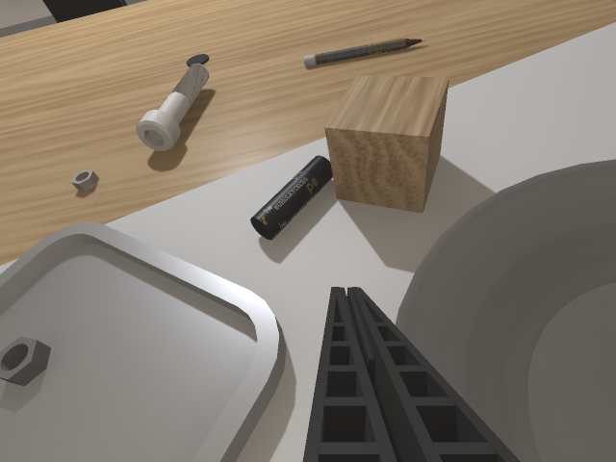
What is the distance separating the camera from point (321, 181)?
18.1cm

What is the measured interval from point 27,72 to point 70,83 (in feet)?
0.308

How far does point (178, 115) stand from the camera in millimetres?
249

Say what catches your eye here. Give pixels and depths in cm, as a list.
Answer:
- battery (292, 197): 17.1 cm
- tray (133, 354): 14.4 cm
- block (387, 140): 14.4 cm
- pencil (360, 51): 27.7 cm
- coin (197, 59): 33.4 cm
- bolt (168, 116): 23.6 cm

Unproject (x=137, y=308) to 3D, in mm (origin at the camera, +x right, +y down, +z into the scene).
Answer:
(-75, 34, 159)

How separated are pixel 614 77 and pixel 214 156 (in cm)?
24.0

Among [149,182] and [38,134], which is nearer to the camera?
[149,182]

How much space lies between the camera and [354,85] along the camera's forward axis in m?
0.169

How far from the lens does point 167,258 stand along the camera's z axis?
16.3 centimetres

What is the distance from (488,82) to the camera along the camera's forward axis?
0.224 metres

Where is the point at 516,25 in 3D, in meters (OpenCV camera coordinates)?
(0.156, -0.154, 0.269)

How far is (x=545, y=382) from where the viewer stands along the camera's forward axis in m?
0.111

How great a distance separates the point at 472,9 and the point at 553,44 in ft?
0.287

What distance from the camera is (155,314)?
0.508 feet

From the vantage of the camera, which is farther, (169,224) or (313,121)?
(313,121)

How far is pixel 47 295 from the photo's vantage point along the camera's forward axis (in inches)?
6.83

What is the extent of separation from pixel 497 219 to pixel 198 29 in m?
0.385

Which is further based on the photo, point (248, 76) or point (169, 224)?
point (248, 76)
